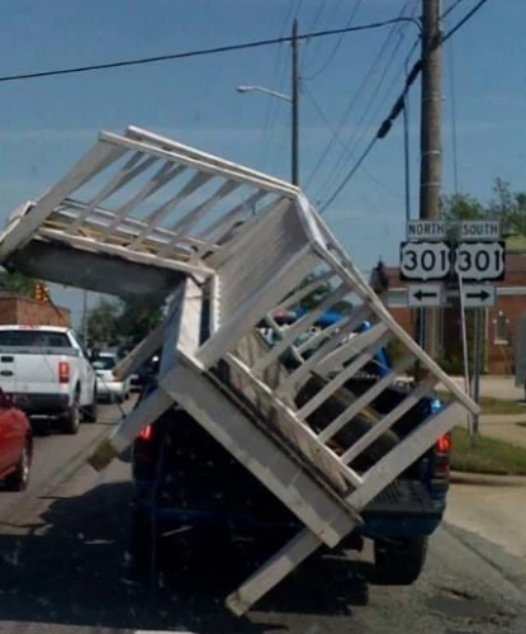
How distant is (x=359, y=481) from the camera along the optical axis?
761 cm

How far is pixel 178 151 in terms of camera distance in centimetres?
906

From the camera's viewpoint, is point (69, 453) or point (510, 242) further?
point (510, 242)

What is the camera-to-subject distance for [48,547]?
10.5 metres

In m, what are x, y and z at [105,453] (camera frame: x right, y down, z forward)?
(-0.97, 0.84, 7.73)

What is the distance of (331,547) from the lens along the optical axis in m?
7.59

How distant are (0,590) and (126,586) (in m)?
0.89

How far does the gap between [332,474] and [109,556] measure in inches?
123

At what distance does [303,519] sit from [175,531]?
5.27 ft

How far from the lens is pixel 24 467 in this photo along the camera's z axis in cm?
1404

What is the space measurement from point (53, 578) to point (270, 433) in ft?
8.38

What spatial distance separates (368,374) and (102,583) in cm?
396

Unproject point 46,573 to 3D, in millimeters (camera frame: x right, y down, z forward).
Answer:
(-1621, 1919, 9323)

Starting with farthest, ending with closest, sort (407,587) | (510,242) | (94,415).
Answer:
(510,242)
(94,415)
(407,587)

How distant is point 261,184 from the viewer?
8.83m

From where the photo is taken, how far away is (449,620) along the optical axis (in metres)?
8.16

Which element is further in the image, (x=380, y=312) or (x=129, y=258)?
(x=129, y=258)

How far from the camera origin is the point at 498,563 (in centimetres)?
1021

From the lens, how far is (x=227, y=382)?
7823 millimetres

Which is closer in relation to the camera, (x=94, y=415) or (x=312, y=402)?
(x=312, y=402)

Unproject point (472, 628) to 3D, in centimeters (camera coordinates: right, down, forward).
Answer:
(133, 198, 796)

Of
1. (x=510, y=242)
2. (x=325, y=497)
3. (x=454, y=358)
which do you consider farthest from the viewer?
(x=510, y=242)

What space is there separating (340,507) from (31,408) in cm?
1460
